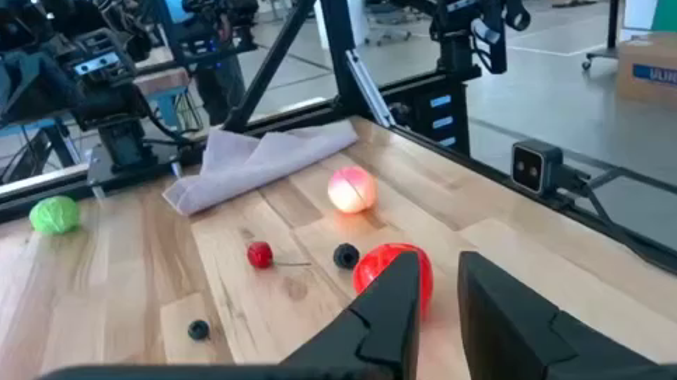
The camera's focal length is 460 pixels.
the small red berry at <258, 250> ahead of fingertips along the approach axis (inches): 10.7
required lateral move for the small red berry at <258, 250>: left
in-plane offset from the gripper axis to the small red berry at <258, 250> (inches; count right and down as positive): (-5.6, 5.1)
